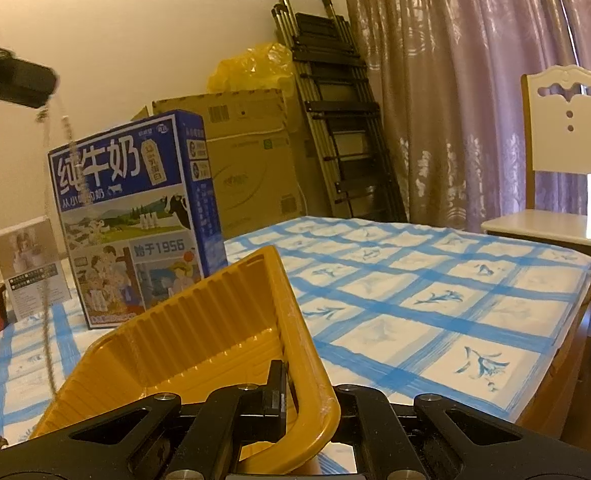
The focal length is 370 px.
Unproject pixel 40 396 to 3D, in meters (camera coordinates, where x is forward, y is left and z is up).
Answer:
(0.328, 0.289, -0.168)

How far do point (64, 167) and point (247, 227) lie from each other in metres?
0.617

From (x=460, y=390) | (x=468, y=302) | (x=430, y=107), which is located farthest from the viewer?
(x=430, y=107)

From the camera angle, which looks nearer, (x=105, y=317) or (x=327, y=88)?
(x=105, y=317)

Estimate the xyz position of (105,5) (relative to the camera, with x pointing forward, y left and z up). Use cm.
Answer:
(116.4, 74.6, 96.1)

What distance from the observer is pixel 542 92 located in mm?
1118

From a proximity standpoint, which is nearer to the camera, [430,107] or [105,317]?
[105,317]

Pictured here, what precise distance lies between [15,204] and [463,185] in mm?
1795

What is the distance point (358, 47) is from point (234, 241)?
4.784 ft

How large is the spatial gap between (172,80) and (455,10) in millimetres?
1206

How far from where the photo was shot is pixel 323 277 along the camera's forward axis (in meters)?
0.592

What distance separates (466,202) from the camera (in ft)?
5.162

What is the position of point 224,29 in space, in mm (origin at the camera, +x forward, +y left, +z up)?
(1476, 308, 943)

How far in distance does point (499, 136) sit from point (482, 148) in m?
0.095

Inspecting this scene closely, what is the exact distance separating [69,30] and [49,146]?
1.566 ft

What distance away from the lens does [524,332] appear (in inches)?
12.69

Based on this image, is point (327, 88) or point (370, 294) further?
point (327, 88)

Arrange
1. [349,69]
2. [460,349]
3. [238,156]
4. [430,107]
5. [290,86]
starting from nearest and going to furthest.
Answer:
[460,349] < [238,156] < [290,86] < [430,107] < [349,69]

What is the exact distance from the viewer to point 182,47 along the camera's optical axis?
137.8 cm

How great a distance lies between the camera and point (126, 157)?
454mm

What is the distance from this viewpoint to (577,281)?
401 mm

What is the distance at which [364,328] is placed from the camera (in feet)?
1.332

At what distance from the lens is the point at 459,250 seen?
2.019 ft
